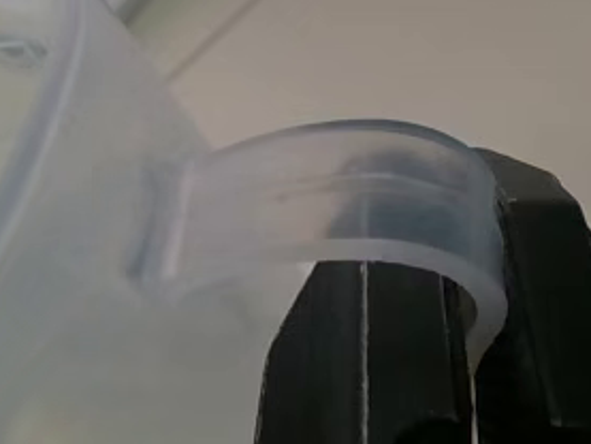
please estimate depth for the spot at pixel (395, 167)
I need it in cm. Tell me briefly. From the viewpoint of this photo, the spot at pixel (395, 167) is 7.4 cm away.
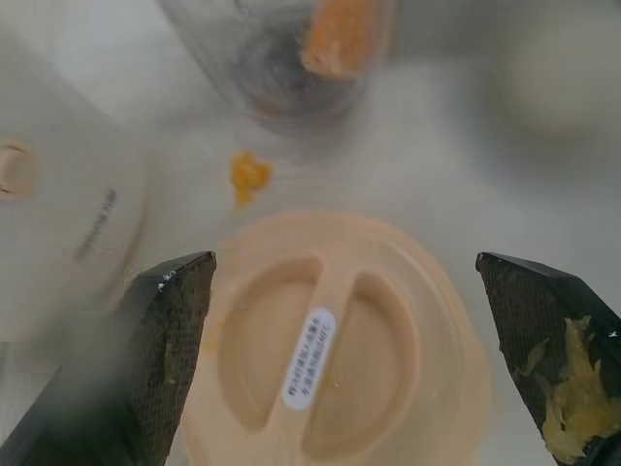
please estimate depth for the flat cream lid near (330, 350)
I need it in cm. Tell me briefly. From the viewpoint of this photo, the flat cream lid near (330, 350) is 14.7 cm away.
